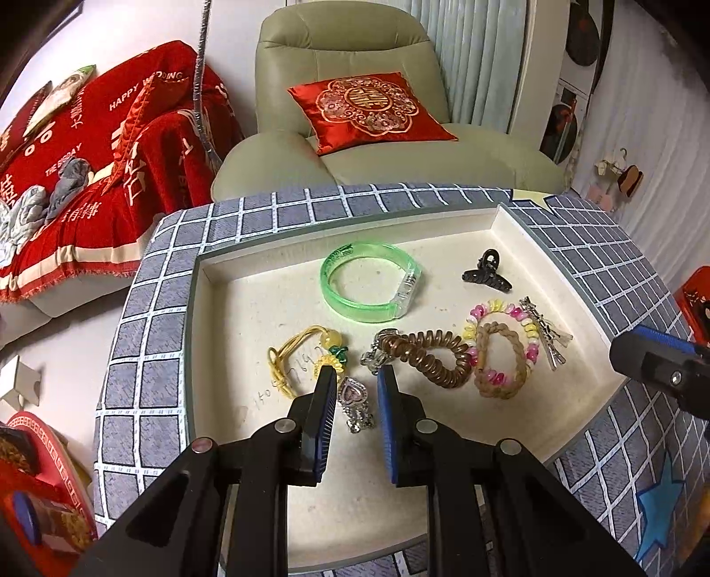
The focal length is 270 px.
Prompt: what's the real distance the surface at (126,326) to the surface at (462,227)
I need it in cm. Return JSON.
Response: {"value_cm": 32.7}

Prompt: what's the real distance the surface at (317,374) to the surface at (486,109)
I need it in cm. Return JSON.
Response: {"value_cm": 118.6}

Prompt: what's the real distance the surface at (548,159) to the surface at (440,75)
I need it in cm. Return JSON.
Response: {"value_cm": 62.9}

